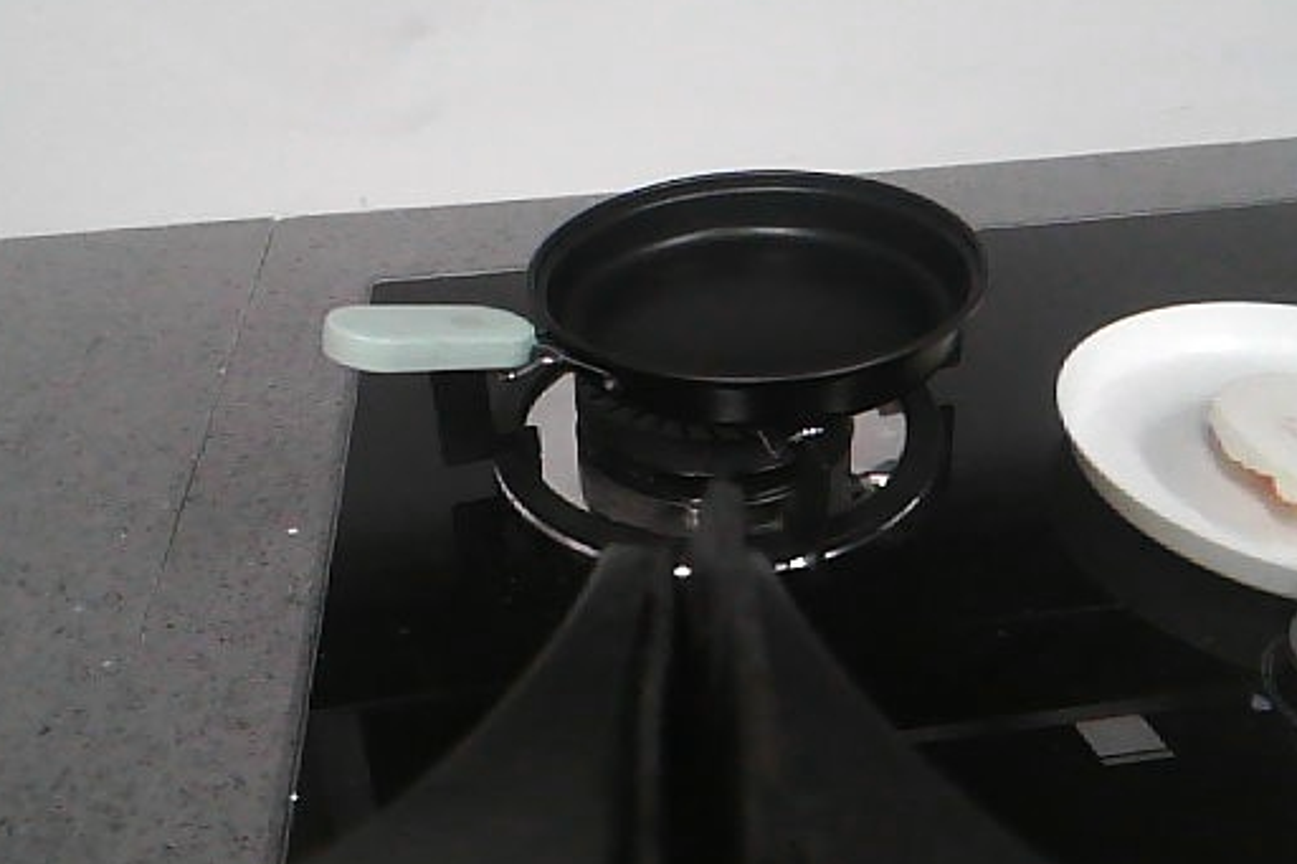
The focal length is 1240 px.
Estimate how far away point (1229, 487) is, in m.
0.46
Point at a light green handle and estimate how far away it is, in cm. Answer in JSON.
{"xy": [421, 335], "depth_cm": 36.4}
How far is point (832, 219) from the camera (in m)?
0.51
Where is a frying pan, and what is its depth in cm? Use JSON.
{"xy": [758, 287], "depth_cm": 50.1}
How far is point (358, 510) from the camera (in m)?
0.47
